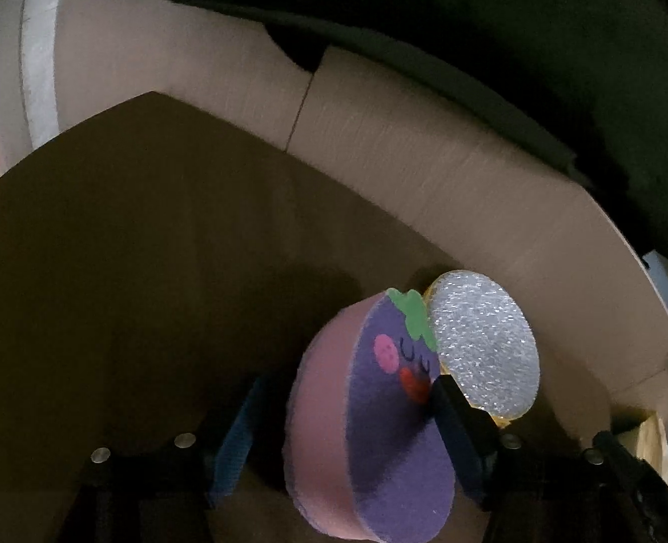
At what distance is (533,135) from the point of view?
0.13 metres

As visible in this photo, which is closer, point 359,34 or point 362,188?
point 359,34

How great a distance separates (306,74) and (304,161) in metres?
0.07

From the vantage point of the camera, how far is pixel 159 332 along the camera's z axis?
0.380ft

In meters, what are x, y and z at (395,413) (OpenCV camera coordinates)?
(0.020, 0.047, 0.094)

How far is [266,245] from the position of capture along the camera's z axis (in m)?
0.17

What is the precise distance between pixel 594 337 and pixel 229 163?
0.34m

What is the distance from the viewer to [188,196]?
16.5 centimetres

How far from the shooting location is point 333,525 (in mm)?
72

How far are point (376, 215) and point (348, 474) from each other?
0.583ft

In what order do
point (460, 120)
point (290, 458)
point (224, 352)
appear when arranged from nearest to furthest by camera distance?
point (290, 458) < point (224, 352) < point (460, 120)

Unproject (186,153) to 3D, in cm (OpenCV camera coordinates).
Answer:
(-10.2, -8.2, 18.5)

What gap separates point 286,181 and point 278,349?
0.12m

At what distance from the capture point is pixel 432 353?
12.7 centimetres

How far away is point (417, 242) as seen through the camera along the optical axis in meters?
0.22

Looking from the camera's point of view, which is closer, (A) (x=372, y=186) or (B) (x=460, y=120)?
(B) (x=460, y=120)

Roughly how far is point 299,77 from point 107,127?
0.500 ft

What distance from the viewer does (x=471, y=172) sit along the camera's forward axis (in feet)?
0.59

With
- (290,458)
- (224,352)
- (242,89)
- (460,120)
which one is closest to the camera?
(290,458)

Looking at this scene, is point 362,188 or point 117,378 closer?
point 117,378

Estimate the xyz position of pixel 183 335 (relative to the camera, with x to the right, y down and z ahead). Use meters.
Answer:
(-0.065, 0.026, 0.120)

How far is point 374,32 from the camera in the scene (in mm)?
129

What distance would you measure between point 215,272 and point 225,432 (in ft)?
0.28
